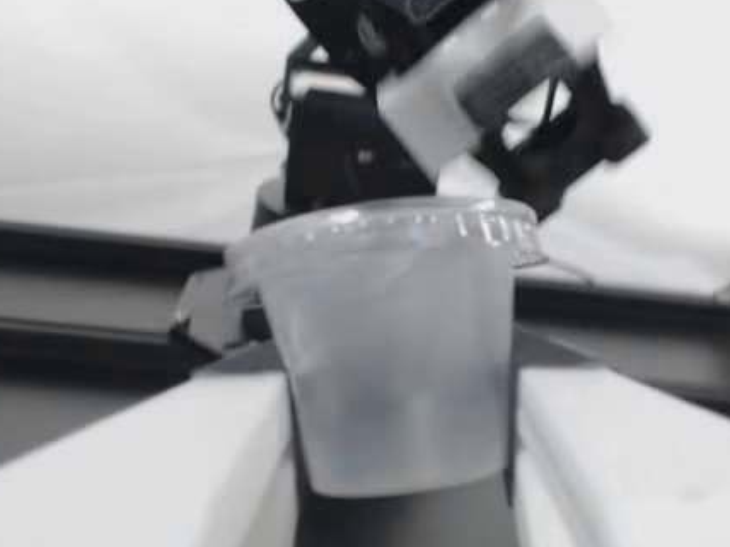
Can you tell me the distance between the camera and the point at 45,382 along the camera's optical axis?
587 millimetres

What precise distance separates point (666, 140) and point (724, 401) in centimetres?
26.4

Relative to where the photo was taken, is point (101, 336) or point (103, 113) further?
point (103, 113)

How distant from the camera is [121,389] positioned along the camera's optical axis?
588mm

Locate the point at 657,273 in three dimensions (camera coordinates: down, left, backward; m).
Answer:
(0.000, -0.231, -0.850)

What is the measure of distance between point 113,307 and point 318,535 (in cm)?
25.1

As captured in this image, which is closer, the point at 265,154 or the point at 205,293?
the point at 205,293

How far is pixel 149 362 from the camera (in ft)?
1.989

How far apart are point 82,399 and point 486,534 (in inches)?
8.74

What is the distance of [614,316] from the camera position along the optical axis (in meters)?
0.764

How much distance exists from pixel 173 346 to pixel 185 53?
323 millimetres

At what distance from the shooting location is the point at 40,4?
32.33 inches

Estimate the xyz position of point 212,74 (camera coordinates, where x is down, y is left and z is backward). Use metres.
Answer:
(-0.155, 0.118, -0.856)

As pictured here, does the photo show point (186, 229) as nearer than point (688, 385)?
No

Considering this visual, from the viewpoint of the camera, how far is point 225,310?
611 millimetres

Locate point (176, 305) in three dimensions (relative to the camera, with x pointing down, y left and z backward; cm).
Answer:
(2.0, 11.8, -69.0)

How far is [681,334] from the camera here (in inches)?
29.30

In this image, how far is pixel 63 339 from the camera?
0.606 m

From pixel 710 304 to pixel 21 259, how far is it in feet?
1.577

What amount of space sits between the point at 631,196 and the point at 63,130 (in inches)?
17.40

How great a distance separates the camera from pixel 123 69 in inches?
33.31
